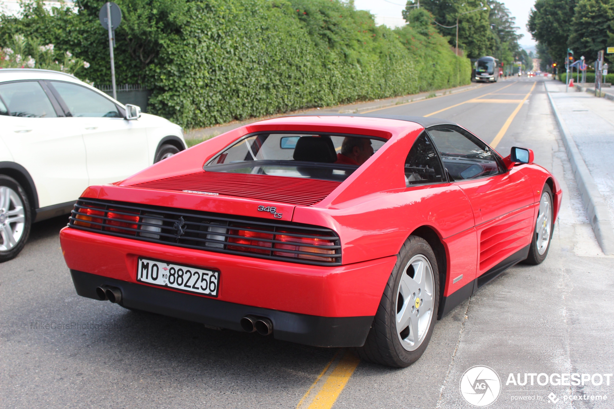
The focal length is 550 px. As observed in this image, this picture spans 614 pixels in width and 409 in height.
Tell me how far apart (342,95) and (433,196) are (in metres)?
24.3

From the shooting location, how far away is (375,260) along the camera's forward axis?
264 cm

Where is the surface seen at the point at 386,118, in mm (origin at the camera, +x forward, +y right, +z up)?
(3717, 537, 584)

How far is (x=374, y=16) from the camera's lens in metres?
32.8

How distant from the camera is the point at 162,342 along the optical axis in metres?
3.27

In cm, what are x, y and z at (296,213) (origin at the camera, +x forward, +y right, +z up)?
(255, -5, -4)

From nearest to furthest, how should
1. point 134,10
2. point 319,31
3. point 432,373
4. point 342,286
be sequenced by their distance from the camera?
1. point 342,286
2. point 432,373
3. point 134,10
4. point 319,31

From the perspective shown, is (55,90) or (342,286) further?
(55,90)

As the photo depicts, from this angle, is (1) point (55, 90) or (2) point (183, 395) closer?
(2) point (183, 395)

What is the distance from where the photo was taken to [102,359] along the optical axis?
3.06 meters

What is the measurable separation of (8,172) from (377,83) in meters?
29.1

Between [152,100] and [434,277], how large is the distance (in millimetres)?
13046

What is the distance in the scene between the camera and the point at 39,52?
1209cm

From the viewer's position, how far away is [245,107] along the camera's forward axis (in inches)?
711

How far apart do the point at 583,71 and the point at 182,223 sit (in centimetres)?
6399

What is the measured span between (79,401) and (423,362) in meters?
1.80

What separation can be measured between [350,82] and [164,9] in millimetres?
14598

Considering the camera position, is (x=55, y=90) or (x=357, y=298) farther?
(x=55, y=90)

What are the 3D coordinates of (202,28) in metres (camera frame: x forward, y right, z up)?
(15.23, -2.91, 4.88)

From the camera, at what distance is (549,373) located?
2938 mm

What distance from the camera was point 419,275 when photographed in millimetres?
3045

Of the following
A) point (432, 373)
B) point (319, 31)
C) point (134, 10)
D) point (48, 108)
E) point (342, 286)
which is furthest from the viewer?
point (319, 31)

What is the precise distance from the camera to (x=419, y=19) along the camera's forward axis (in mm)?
53219
